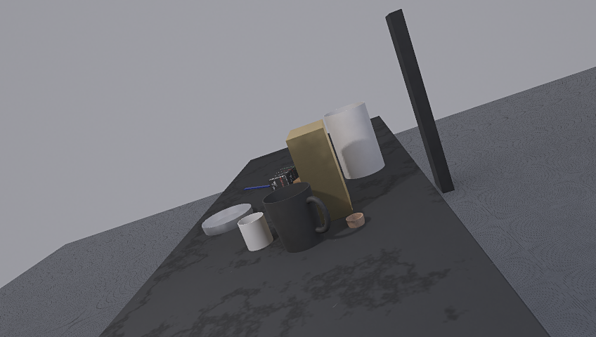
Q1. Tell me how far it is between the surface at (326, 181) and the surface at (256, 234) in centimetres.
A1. 16.2

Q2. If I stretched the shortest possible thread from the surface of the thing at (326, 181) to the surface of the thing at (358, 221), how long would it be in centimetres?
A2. 3.6

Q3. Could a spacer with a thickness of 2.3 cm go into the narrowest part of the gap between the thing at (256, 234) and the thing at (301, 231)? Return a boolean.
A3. true

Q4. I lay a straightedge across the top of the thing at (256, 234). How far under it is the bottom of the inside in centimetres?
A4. 5.2

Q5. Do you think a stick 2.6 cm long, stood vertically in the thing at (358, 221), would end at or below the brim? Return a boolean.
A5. false

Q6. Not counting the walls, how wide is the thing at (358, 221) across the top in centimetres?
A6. 2.7

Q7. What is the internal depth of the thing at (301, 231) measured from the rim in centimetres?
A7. 9.0

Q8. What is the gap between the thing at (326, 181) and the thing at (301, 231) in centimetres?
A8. 1.7

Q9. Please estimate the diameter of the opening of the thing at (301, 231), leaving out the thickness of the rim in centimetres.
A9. 8.4

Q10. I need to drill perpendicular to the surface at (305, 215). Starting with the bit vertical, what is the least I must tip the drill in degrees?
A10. 86

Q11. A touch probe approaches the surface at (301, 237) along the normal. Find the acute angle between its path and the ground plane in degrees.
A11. 5

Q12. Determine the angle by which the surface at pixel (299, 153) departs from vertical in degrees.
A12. 0

